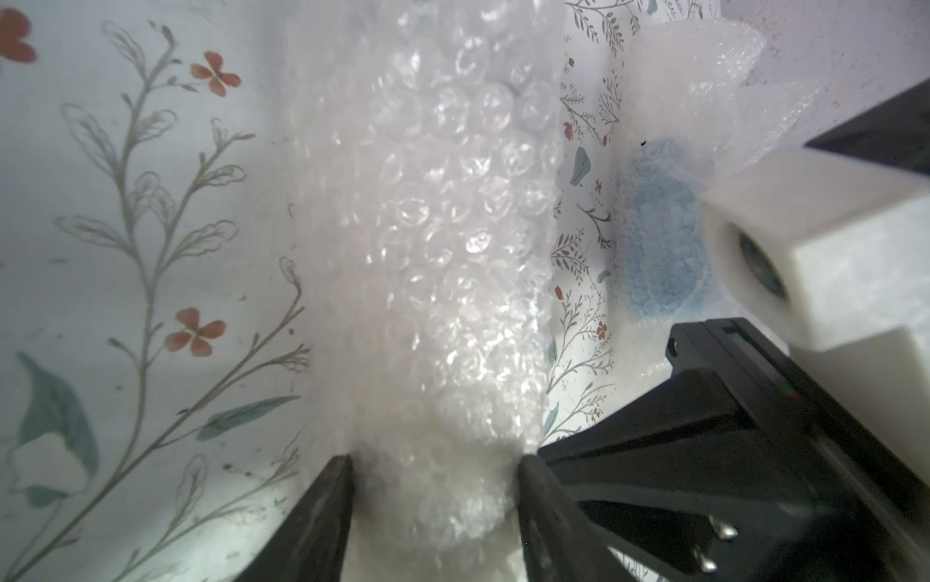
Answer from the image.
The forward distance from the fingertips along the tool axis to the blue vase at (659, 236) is 156 mm.
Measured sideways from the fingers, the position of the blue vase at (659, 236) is 152 mm right.
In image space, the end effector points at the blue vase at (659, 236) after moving up.
